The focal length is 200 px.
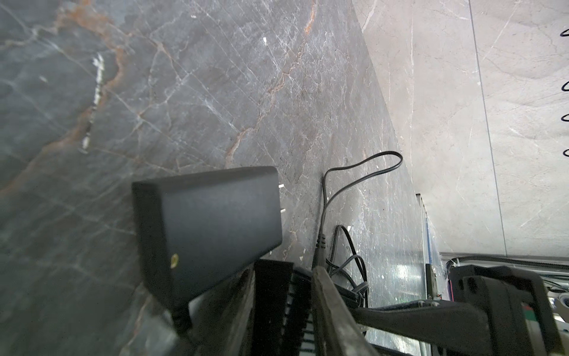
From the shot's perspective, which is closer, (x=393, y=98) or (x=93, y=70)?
(x=93, y=70)

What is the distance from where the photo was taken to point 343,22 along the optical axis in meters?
0.327

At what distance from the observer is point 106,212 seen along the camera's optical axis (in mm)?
66

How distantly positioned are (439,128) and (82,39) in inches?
25.93

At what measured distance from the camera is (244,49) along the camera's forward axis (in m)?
0.133

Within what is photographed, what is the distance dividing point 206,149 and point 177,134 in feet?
0.047

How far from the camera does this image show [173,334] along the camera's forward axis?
74 millimetres

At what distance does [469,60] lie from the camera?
42.5 centimetres

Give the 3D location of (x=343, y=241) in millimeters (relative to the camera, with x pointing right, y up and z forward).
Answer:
(57, -65, 190)

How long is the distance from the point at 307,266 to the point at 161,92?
131mm

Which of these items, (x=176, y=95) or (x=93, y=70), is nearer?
(x=93, y=70)

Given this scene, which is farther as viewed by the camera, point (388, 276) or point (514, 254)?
point (514, 254)

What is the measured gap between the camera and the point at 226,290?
9.3cm

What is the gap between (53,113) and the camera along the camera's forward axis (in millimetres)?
61

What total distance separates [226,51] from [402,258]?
1.259ft

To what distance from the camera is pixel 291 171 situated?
0.148m

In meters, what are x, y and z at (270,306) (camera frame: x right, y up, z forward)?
(-0.006, -0.056, 0.086)
